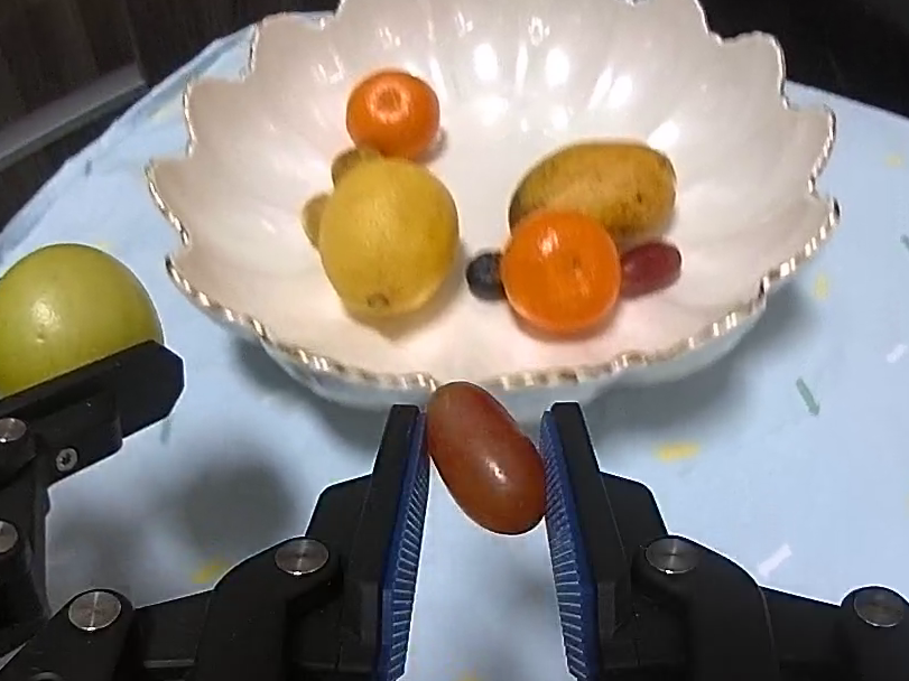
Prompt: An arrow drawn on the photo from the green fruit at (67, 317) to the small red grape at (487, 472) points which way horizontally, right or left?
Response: right

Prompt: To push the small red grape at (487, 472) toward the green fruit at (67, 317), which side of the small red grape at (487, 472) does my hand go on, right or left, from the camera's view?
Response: right

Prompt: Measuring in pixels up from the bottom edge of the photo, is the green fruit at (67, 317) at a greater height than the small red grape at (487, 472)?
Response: yes

